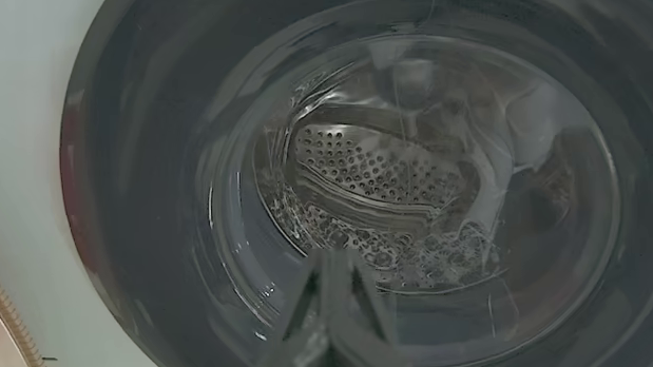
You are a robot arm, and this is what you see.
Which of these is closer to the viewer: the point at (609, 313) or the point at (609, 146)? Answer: point at (609, 146)
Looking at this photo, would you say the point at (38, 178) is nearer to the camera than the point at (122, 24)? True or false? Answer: false
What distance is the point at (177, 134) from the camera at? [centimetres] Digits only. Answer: 36.5
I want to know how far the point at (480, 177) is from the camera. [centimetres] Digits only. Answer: 39.7
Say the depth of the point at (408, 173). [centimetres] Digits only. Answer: 41.1
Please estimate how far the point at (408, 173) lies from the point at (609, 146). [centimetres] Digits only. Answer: 14.0
